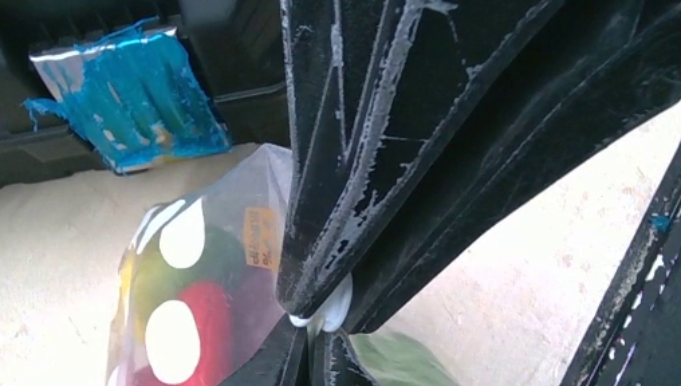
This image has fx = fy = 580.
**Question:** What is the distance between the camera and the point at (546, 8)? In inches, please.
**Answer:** about 3 inches

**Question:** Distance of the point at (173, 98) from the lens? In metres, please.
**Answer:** about 0.27 metres

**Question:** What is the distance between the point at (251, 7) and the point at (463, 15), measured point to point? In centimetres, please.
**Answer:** about 19 centimetres

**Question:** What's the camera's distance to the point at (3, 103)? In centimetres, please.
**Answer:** about 26 centimetres

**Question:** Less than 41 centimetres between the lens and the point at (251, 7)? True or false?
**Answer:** true

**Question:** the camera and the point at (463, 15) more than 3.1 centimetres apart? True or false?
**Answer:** true

